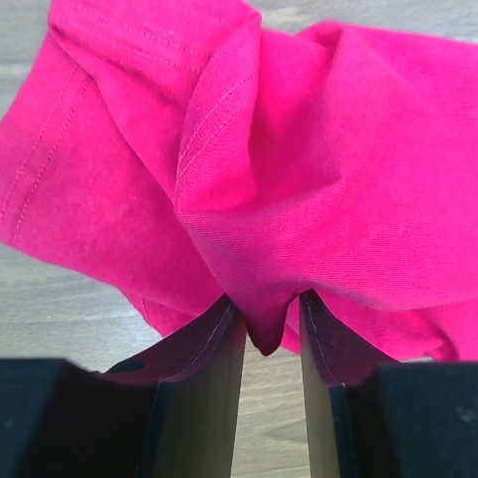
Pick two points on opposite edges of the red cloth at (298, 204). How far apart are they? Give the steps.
Actual size ~ 13.7 cm
Edges: (272, 351), (332, 23)
Size in the image = sqrt((332 - 272)**2 + (351 - 23)**2) = 333 px
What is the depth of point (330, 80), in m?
0.154
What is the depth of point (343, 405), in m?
0.047
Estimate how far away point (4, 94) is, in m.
0.170
